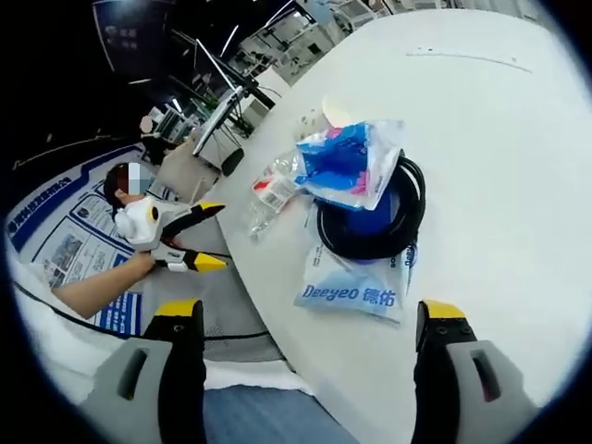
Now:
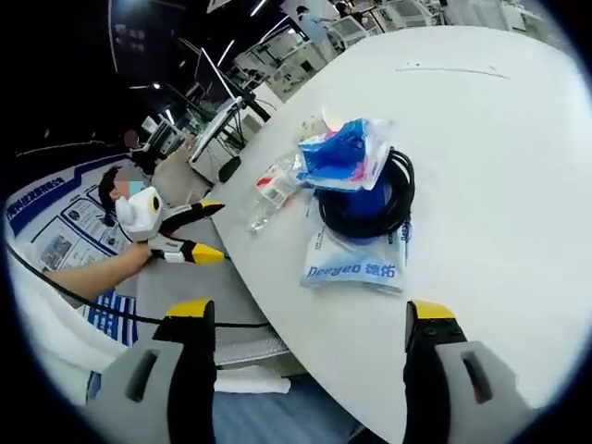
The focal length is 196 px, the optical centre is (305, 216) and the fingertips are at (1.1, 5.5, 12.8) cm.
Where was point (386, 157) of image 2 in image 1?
[394, 167]
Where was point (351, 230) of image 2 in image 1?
[349, 251]
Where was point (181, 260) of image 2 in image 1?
[184, 269]
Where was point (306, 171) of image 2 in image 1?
[305, 175]
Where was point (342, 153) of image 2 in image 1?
[343, 157]
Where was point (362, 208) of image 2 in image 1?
[363, 224]
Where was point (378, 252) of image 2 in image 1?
[379, 275]
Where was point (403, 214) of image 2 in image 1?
[410, 234]
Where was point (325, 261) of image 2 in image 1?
[322, 280]
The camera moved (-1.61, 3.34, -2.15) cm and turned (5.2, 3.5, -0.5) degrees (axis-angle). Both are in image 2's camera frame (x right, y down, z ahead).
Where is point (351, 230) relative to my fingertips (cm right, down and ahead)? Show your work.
Same point in image 1: (349, 251)
Lens distortion: small
Corrected for the turn = (349, 251) rotated by (-5.2, -3.5, 0.5) degrees = (337, 270)
Shift in y = 270 − 230 = 40 px
Pixels from centre = 270 − 216 = 54 px
Depth = (focal length × move down − pixels from centre × move ahead) / shift = (196 × 3.34 − 54 × (-2.15)) / 40 = (654.64 − (-116.1)) / 40 = 770.74 / 40 = 19.3 cm
Right of the camera = (x − centre x) × depth / focal length = (351 − 305) × 19.3 / 196 = 4.5 cm
Down from the camera = (y − centre y) × depth / focal length = (230 − 216) × 19.3 / 196 = 1.4 cm
From the fingertips = (right, down, depth) − fingertips = (4.5, 1.4, 19.3) − (1.1, 5.5, 12.8) = (3.4, -4.1, 6.5) cm
Is that point where the fingertips would close? no
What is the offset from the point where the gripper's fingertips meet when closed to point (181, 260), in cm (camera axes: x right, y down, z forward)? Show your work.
Same point in image 1: (184, 269)
Lens distortion: too large to triangulate
Depth ≈ 24.5 cm
Right of the camera ≈ -18.6 cm
Down from the camera ≈ 6.5 cm
From the fingertips = (right, down, depth) − fingertips = (-18.6, 6.5, 24.5) − (1.1, 5.5, 12.8) = (-19.7, 1.0, 11.7) cm
Is that point where the fingertips would close? no
